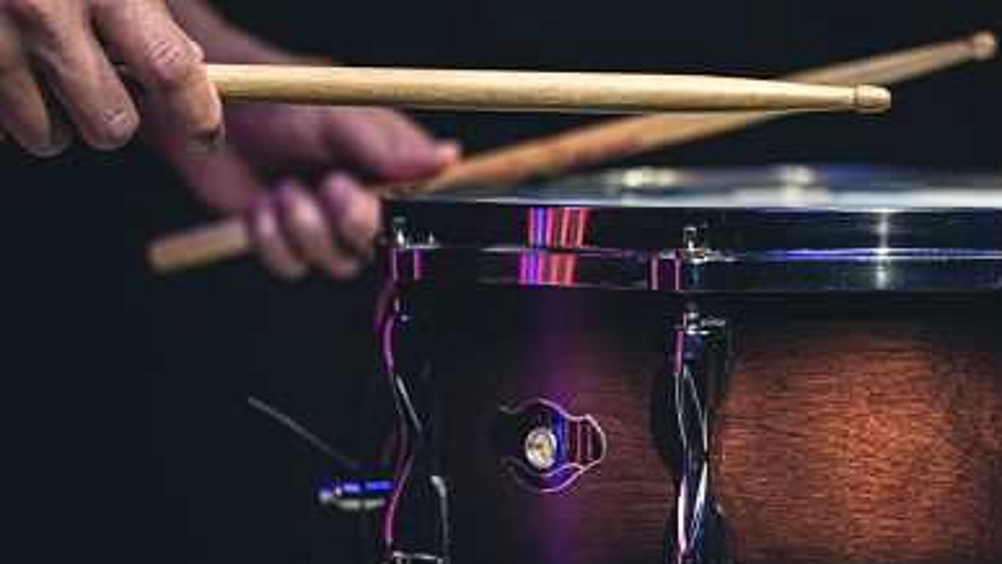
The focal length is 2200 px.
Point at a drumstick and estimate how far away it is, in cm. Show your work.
Pixel: (591, 141)
Endpoints: (148, 257), (995, 40)
Span in pixels = √((995 - 148)² + (257 - 40)²) = 874 px
Actual span ≈ 44.9 cm
Distance from the camera = focal length × actual span / span in pixels = 2200 × 44.9 / 874 = 113.0 cm
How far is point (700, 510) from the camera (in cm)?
86.5
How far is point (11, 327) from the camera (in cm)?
155.8
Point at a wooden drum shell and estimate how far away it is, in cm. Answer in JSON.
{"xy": [853, 448], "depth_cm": 87.0}
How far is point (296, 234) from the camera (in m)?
1.218
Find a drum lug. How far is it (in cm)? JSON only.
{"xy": [695, 482], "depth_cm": 86.7}
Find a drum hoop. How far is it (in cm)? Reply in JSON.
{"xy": [840, 244], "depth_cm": 85.4}
